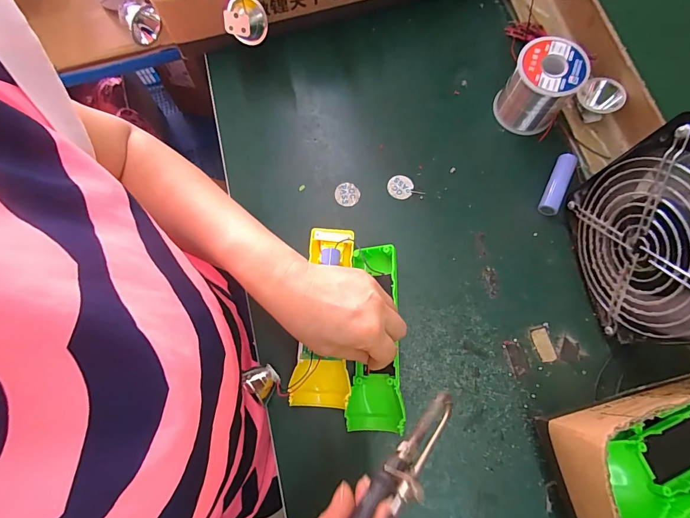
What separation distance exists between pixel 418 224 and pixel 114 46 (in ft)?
2.34

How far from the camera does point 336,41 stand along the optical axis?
1.428 feet

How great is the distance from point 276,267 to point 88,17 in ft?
2.57

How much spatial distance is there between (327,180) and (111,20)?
0.65 metres

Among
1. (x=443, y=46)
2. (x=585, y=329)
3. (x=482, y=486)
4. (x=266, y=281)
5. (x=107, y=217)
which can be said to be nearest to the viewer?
(x=107, y=217)

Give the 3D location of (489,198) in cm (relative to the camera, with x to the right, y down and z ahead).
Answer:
(15.3, -6.3, 37.8)

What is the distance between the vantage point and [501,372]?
0.33m

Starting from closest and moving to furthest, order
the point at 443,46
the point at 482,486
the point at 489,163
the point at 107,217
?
1. the point at 107,217
2. the point at 482,486
3. the point at 489,163
4. the point at 443,46

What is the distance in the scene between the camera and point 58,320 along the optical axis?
0.14m

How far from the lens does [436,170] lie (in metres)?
0.39

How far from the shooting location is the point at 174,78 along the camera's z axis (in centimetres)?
111.9

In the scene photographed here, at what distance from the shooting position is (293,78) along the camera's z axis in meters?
0.42

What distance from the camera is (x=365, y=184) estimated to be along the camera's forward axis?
38.5cm

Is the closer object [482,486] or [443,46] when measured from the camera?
[482,486]

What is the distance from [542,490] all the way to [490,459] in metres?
0.05

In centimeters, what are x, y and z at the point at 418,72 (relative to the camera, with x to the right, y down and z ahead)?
(8.6, -22.0, 42.4)

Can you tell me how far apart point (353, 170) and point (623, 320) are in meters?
0.28

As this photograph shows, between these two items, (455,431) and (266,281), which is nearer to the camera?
(266,281)

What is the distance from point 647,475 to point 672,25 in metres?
1.00

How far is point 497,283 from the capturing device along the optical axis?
352 millimetres

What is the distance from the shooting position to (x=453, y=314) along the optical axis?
345 mm

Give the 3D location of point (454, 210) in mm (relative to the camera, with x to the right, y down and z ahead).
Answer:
(114, -51, 376)

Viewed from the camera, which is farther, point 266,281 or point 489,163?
point 489,163
